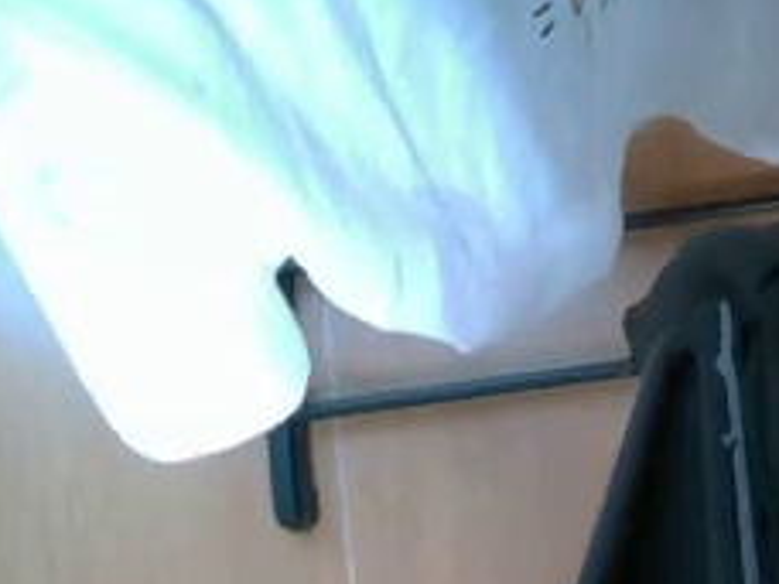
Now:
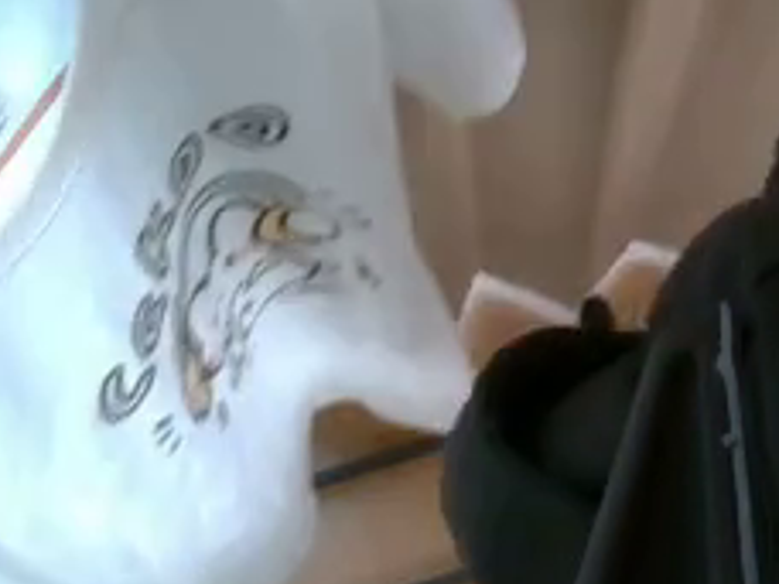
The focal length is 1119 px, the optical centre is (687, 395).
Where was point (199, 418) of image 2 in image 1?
[575, 11]
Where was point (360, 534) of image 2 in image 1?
[639, 290]
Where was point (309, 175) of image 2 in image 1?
out of view
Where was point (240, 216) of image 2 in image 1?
out of view
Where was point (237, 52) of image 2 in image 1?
out of view
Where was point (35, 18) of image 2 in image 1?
out of view
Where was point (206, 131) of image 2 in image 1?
out of view
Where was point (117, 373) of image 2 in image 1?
out of view
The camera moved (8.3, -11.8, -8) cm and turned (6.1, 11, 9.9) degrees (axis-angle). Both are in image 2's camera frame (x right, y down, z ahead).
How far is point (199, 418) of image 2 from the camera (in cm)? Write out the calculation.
Match in image 1: (575, 11)
Lens distortion: small
Corrected for the turn = (575, 11) rotated by (-6.1, -11, -9.9) degrees = (302, 170)
Disparity in y = 170 - 418 = -248 px
Pixels from centre = 170 - 395 = -225 px
Depth = (focal length * move down - pixels from centre * move ahead) / disparity = (1119 * (-11.8) - (-225) * (-8)) / (-248) = (-13204.2 - 1800) / (-248) = -15004.2 / (-248) = 60.5 cm
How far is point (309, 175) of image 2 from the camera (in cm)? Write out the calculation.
Match in image 1: out of view, so can't triangulate
Depth ≈ 55.6 cm
